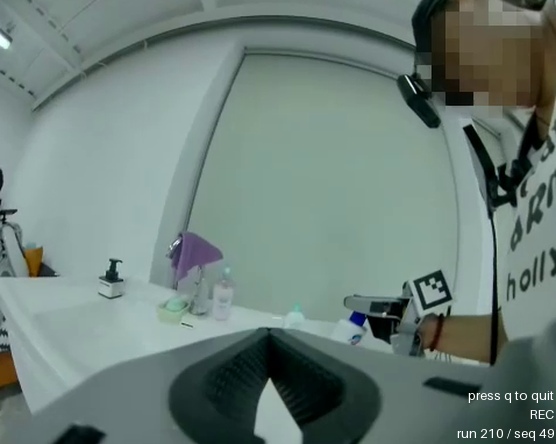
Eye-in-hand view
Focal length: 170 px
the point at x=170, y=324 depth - 42.8 cm.
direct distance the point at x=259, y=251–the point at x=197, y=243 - 35.6 cm.
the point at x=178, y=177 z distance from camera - 73.0 cm.
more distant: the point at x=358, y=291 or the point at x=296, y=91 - The point at x=296, y=91.
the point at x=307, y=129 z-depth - 94.3 cm.
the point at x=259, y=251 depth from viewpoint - 79.7 cm.
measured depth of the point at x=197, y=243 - 48.6 cm.
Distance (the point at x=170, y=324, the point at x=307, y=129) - 110.0 cm.
